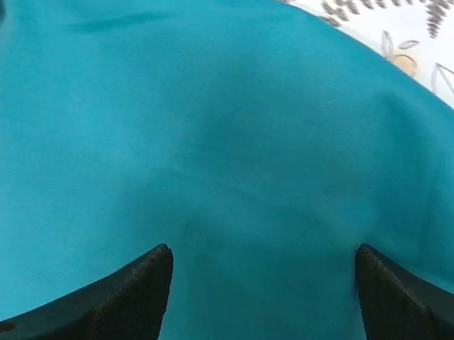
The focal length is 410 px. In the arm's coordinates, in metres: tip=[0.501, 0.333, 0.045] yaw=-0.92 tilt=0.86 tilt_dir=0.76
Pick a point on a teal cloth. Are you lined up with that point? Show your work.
Teal cloth: at (141, 104)
Where the gripper would land if lowered vertically: (266, 249)
Gap right in the image ≈ -0.049 m
Gap up in the image ≈ 0.056 m
Image right, in the arm's axes = (cos(yaw), sin(yaw)) = (cos(-0.92), sin(-0.92)) = (0.606, -0.796)
Image up, in the arm's axes = (-sin(yaw), cos(yaw)) = (0.796, 0.606)
Move = gap right · image right + gap up · image up = -0.049 · (0.606, -0.796) + 0.056 · (0.796, 0.606) = (0.015, 0.073) m
Target = tip + move = (0.501, 0.333) + (0.015, 0.073) = (0.516, 0.406) m
Length of the move = √(0.015² + 0.073²) = 0.075 m
Lined up (within 0.02 m)? 0.075 ≥ 0.02, so no
